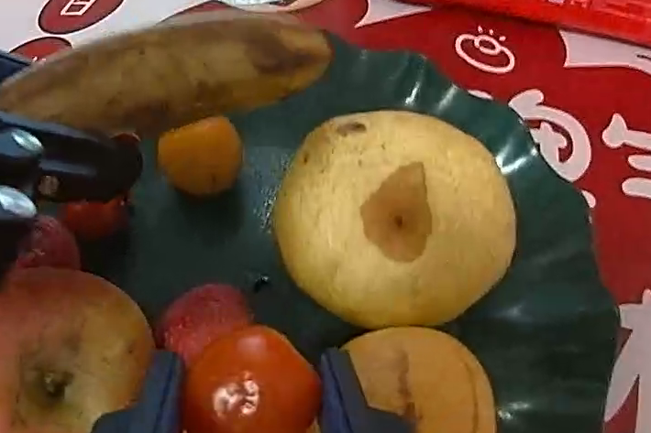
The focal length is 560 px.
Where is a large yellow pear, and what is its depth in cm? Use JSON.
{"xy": [393, 218], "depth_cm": 15.1}
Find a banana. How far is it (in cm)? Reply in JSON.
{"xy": [155, 74], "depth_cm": 14.6}
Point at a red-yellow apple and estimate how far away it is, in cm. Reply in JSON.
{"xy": [41, 376], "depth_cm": 12.8}
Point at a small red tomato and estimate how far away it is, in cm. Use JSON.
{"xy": [252, 394], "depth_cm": 10.7}
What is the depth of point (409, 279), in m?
0.14
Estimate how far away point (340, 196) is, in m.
0.15
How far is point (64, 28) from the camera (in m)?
0.31
